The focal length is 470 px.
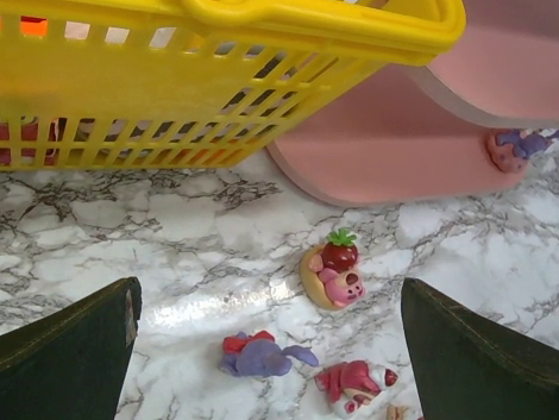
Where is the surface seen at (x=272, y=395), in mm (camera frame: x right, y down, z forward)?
(-5, 154, 380)

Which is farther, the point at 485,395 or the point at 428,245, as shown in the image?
the point at 428,245

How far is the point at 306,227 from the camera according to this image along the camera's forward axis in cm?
44.9

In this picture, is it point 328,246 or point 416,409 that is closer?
point 328,246

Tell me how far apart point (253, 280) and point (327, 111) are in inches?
7.34

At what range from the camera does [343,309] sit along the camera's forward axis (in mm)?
438

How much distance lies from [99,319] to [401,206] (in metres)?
0.44

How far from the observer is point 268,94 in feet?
0.94

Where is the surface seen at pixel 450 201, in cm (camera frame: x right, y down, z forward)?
(20.5, -1.0, 55.4)

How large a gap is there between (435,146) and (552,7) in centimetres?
17.5

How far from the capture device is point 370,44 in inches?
8.71

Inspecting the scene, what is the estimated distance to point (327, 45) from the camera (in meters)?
0.21

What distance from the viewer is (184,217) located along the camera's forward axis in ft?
1.30

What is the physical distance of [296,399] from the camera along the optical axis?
388 millimetres

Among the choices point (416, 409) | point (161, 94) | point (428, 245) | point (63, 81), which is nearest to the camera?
point (63, 81)

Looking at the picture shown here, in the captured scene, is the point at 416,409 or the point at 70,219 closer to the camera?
the point at 70,219

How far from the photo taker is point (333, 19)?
0.19m

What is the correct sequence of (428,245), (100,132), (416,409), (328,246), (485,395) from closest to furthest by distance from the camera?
(485,395)
(100,132)
(328,246)
(416,409)
(428,245)

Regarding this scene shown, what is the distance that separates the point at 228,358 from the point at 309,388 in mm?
82

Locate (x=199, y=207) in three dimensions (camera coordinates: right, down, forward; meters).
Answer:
(-0.069, -0.002, 0.406)

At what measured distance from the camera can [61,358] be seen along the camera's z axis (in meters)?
0.10

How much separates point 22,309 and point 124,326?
22.9 centimetres

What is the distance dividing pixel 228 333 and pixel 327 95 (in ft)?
0.68
